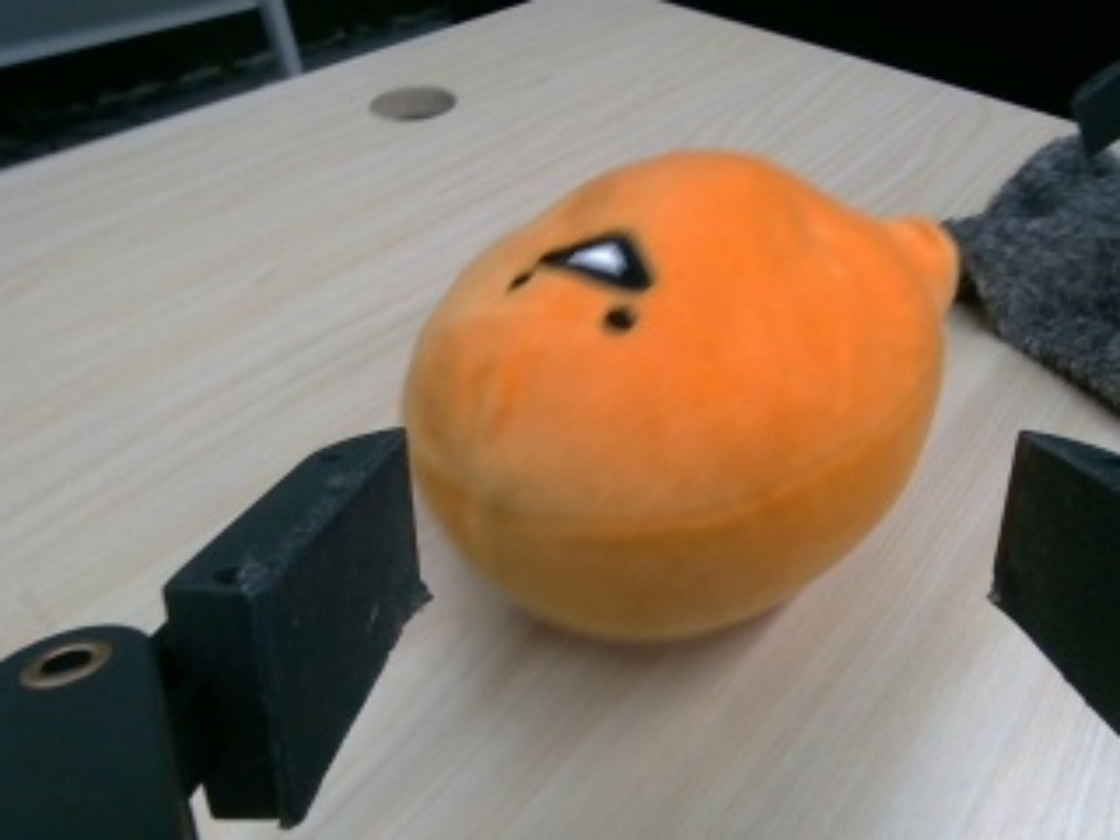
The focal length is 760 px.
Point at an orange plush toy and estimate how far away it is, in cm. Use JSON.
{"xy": [673, 383], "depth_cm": 14.2}
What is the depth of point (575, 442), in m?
0.142
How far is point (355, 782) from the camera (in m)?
0.181
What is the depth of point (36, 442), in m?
0.253
